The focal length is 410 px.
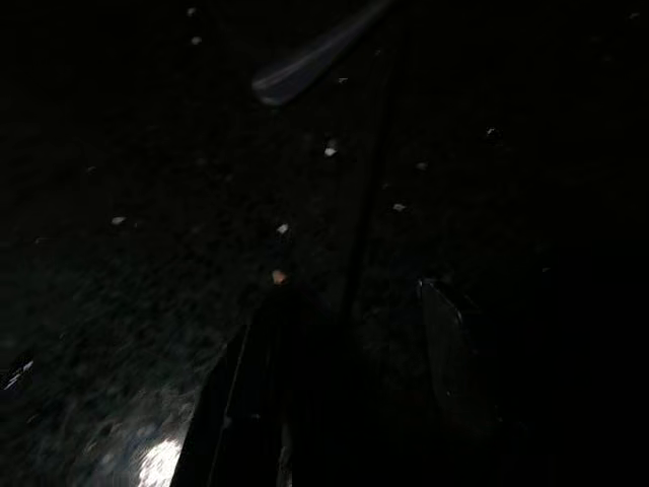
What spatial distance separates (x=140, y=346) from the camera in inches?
4.27

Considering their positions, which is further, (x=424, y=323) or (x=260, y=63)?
(x=260, y=63)

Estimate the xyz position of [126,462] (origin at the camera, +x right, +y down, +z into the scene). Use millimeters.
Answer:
(-47, 53, 97)

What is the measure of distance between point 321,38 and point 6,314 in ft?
0.442

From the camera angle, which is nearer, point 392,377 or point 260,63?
point 392,377

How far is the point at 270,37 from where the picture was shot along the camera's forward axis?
0.510ft

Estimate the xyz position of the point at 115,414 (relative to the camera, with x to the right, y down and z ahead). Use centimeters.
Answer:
(-5.2, 4.4, 10.1)

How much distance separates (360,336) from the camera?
0.104 metres

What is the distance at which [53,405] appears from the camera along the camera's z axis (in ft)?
0.338

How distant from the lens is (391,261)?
113 millimetres

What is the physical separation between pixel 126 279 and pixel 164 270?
0.011m

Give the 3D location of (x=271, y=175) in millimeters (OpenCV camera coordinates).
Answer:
(-17, -20, 128)

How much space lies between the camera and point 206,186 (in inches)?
5.04

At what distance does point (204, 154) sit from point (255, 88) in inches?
1.23

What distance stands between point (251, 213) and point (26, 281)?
0.225 ft

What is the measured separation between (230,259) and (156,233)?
25 millimetres

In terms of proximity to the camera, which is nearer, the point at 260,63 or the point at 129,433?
the point at 129,433

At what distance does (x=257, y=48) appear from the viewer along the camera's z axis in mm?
153

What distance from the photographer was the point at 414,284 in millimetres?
109

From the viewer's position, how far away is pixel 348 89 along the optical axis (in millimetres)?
141
